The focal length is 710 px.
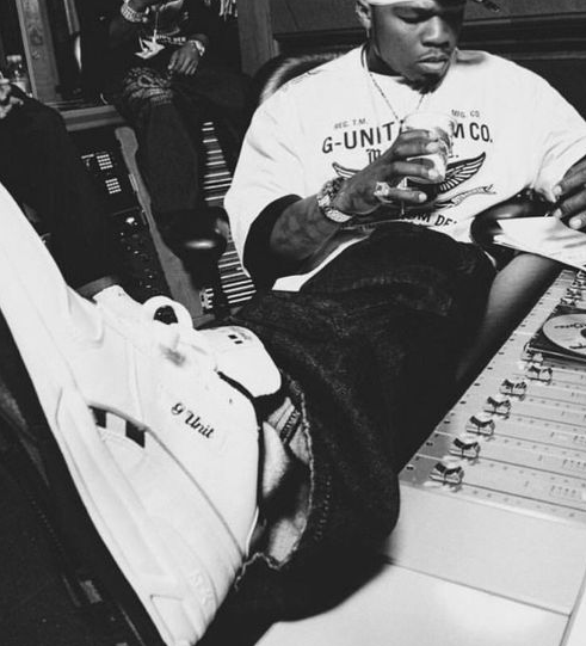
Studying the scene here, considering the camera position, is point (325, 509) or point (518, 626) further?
point (325, 509)

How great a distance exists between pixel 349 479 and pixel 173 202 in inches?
73.5

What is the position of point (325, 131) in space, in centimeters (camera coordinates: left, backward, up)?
(-7, -155, 42)

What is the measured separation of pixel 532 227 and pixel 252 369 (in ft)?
2.61

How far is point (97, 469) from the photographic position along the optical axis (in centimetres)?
59

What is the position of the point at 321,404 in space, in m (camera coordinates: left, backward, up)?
(-0.03, -0.72, -0.08)

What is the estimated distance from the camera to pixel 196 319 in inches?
129

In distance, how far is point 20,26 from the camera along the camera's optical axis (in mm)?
4510

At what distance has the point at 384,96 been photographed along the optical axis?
1584 millimetres

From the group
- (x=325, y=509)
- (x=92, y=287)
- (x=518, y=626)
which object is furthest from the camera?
(x=92, y=287)

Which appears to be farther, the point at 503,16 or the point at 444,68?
the point at 503,16

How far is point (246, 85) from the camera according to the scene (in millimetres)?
2959

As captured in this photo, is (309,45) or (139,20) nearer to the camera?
(139,20)

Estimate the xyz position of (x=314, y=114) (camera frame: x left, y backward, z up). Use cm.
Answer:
(-5, -156, 46)

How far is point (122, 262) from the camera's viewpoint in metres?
2.67

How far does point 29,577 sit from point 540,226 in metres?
1.44

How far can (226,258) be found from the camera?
2.11 meters

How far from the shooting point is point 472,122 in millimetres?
1555

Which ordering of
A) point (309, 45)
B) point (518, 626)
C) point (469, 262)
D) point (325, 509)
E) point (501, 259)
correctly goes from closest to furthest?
point (518, 626), point (325, 509), point (469, 262), point (501, 259), point (309, 45)

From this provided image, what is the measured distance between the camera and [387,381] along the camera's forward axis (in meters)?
0.85

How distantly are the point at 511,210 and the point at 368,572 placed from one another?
43.1 inches

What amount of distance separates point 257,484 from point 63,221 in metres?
1.87

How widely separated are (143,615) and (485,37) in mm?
3093
